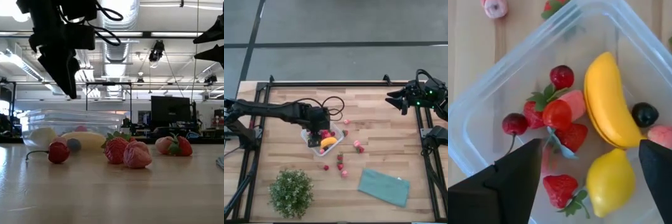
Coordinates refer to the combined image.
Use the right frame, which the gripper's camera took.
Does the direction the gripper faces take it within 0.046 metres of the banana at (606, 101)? yes
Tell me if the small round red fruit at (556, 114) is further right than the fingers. no
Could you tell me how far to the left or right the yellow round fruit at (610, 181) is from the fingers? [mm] right 22 millimetres
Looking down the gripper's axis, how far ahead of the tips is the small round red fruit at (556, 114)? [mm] 69 millimetres
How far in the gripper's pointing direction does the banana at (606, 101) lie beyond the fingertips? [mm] 77 millimetres
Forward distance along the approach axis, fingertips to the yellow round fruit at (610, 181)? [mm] 47 millimetres
